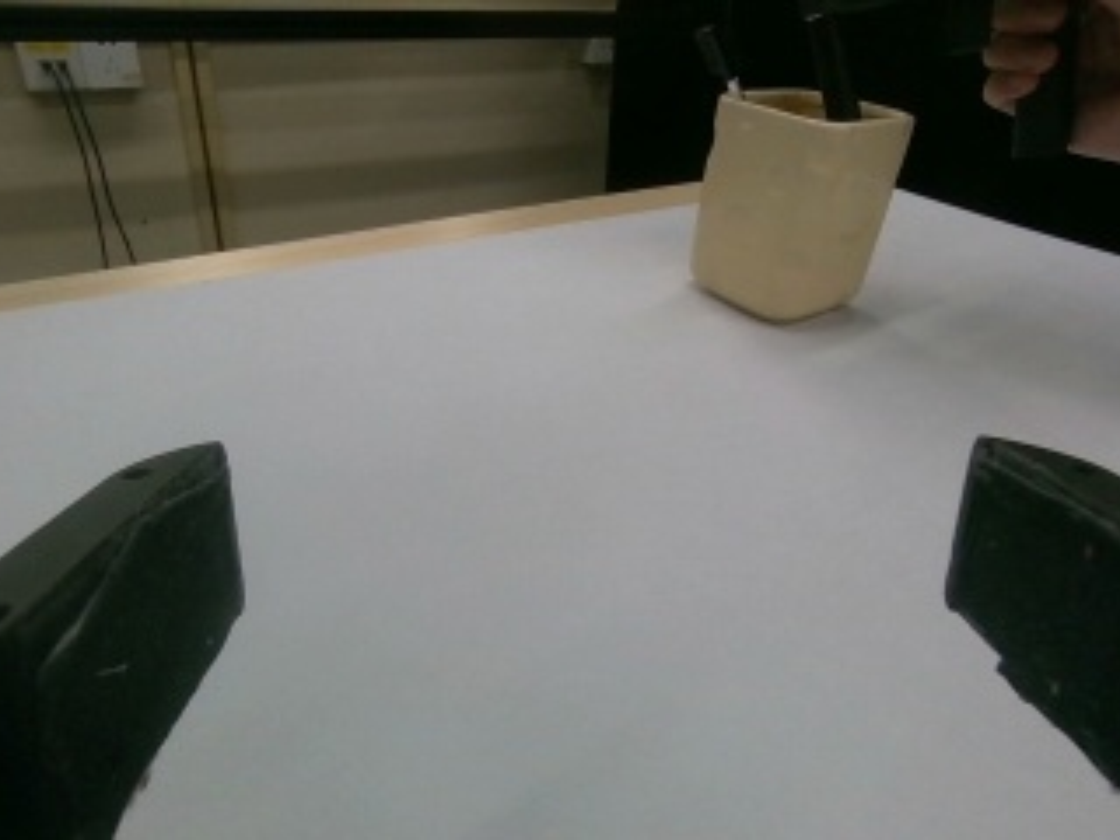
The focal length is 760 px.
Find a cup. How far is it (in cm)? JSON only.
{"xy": [803, 169], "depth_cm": 37.2}
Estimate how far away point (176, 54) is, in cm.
128.4
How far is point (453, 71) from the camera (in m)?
1.586
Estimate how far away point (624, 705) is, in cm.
20.8
